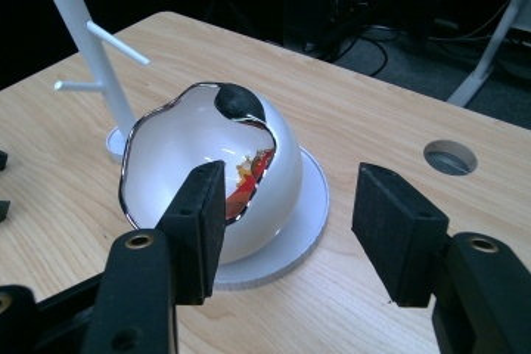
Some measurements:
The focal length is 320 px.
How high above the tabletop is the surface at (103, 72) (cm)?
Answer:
9.7 cm.
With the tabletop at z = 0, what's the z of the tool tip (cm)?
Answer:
15.4 cm.
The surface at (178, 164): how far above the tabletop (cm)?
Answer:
4.9 cm.
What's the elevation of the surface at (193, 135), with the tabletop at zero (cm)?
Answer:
6.5 cm.
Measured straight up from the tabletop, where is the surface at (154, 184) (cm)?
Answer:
5.1 cm.
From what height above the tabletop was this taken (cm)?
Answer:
24.5 cm.
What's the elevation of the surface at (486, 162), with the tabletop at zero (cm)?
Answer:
0.0 cm.
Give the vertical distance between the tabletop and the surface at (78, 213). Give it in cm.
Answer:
0.0 cm.
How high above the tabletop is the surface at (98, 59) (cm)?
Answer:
10.8 cm.
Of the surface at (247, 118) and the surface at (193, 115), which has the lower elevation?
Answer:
The surface at (193, 115).
